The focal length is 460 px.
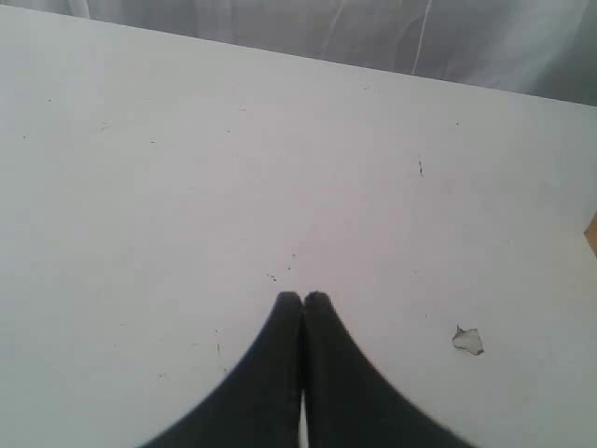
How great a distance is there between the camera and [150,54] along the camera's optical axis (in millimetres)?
627

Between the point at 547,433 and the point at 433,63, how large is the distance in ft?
1.999

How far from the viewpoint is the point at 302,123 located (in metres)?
0.522

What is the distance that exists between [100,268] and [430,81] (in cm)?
54.2

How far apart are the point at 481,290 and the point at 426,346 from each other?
0.253ft

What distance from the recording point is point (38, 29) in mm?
646

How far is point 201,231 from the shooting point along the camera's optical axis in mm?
355

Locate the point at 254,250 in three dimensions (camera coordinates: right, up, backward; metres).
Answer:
(-0.033, -0.035, -0.346)

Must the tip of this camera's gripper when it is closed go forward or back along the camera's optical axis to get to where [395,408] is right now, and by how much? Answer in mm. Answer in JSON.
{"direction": "back", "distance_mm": 51}

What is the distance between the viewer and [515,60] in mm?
723

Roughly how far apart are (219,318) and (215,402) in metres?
0.229

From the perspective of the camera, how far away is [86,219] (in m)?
0.348

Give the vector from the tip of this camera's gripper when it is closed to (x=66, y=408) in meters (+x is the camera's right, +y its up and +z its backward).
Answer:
(-0.119, -0.072, -0.116)

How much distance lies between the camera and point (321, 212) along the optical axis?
0.394 meters

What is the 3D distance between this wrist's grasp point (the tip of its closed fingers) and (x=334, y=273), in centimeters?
22.0

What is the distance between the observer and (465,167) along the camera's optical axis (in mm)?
489

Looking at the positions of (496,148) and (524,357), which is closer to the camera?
(524,357)

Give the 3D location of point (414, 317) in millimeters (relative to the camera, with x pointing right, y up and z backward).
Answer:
(80, -78, -314)

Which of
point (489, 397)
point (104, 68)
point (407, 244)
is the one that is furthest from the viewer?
point (104, 68)

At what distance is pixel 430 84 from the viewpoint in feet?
2.196

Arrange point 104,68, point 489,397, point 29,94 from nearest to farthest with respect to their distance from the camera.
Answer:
point 489,397 → point 29,94 → point 104,68

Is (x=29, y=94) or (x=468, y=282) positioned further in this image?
(x=29, y=94)

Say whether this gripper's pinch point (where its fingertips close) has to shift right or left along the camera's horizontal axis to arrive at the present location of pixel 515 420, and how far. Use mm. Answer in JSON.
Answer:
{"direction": "right", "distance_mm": 122}

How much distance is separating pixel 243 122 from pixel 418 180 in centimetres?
19.7

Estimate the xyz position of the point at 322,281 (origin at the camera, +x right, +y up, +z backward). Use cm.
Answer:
(1.8, -5.6, -33.0)

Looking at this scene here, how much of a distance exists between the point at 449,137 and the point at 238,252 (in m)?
0.318
